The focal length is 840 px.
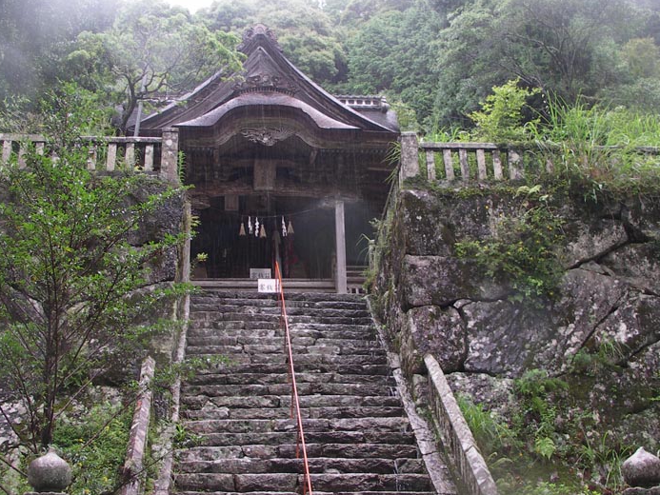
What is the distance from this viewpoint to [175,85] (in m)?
21.2

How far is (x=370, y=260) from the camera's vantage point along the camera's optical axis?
45.7 ft

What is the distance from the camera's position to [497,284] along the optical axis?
11141 mm

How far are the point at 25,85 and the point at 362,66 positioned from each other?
15.7 metres

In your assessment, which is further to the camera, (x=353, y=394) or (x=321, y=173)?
(x=321, y=173)

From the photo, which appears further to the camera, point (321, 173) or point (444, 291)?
point (321, 173)

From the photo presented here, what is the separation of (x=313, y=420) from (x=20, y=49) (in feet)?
39.6

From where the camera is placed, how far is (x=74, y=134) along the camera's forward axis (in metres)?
7.71

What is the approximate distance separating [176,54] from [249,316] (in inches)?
290

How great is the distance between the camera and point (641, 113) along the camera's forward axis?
2025 centimetres

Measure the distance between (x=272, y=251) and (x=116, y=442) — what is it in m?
10.5

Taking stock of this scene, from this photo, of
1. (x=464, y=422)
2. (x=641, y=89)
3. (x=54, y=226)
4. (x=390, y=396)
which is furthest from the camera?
(x=641, y=89)

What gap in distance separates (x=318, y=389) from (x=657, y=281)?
15.7ft

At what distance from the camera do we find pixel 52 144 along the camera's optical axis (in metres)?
7.99

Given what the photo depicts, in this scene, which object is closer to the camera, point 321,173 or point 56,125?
point 56,125

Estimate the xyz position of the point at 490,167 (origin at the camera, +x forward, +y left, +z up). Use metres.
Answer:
(12.24, -2.29, 1.15)

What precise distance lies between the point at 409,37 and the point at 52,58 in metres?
14.8

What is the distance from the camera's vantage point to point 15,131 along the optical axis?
13678mm

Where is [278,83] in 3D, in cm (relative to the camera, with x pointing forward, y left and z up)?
(1699, 104, 329)

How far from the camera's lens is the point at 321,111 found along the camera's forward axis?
16636 mm

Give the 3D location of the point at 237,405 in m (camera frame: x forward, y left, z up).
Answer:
(9.79, 1.08, -1.86)

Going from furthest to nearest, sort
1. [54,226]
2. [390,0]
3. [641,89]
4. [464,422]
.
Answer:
[390,0], [641,89], [464,422], [54,226]

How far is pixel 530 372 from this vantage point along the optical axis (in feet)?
33.5
